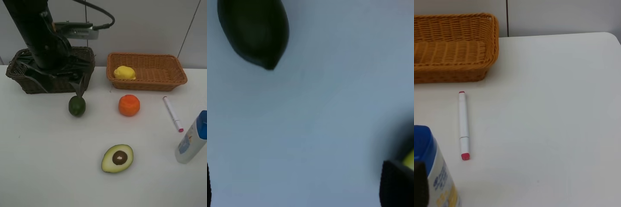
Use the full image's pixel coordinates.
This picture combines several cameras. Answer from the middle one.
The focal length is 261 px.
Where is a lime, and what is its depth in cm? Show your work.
Pixel: (252, 32)
Opposite edges: (225, 35), (289, 35)
Size in pixels = 289 - 225 = 64 px
Actual size ≈ 5.9 cm
Distance from the camera = focal length · actual size / size in pixels = 261 · 5.9 / 64 = 24.1 cm
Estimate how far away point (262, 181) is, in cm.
30.2
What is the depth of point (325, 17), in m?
0.28
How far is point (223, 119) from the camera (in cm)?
28.6
